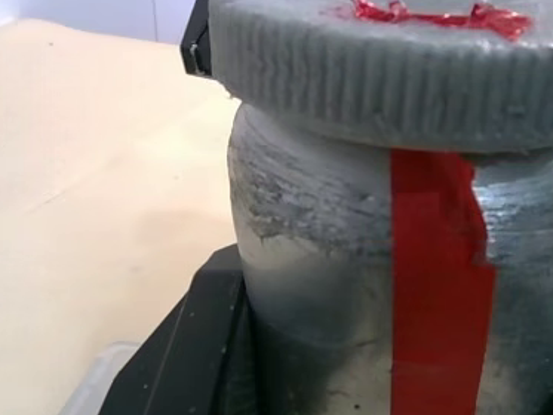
1. Which has more distance from the camera: the point at (8, 202) or the point at (297, 252)?
the point at (8, 202)
2. How far is the point at (363, 377) from me, looking through this camera (cm)?
6.2 cm
3. Depth estimate for the point at (5, 193), please. (Unit: cm)
42.7 cm
4. What is the true 3D distance from the point at (363, 377) to the point at (83, 211) (cm)?
36.9 cm
5. Distance of the point at (83, 211) from the lens (cm)?
40.5 cm
6. Depth of the point at (183, 311) from the viewer (cm)?
7.3 cm
